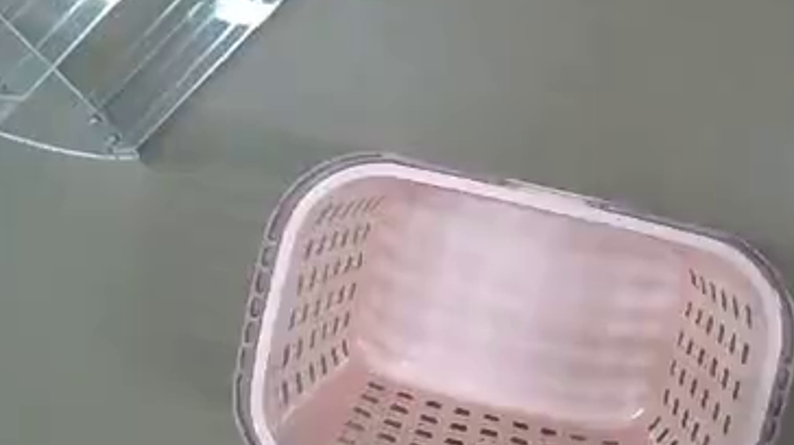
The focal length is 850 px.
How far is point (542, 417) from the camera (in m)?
0.64
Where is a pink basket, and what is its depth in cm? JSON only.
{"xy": [518, 361], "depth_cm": 64.0}
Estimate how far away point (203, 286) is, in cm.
64.8
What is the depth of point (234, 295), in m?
0.65
